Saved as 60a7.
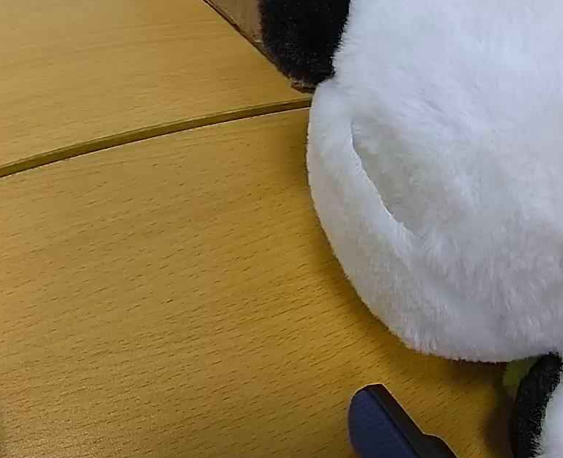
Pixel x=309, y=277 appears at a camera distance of 14.6 centimeters.
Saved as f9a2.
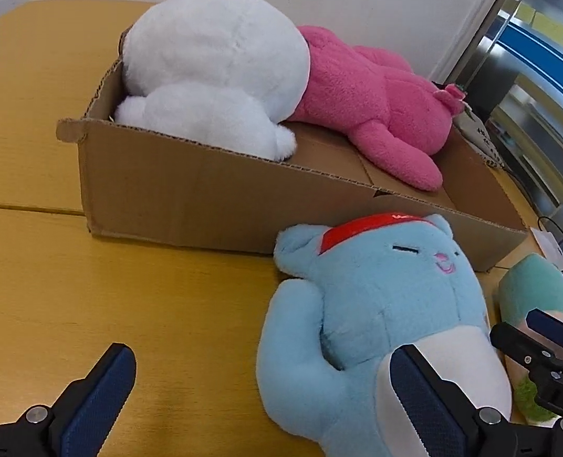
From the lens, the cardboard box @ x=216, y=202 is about 18.7 centimeters away.
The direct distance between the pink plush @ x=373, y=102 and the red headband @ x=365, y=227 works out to 24.0 centimeters.
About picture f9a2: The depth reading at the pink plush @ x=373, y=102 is 35.6 centimeters.
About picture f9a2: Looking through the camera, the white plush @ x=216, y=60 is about 19.4 centimeters away.
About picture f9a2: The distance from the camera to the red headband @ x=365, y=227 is 18.0 centimeters.
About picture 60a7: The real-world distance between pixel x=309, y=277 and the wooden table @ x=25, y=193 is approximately 10.6 centimeters.
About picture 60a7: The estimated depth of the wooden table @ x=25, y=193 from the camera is 14.3 centimeters.
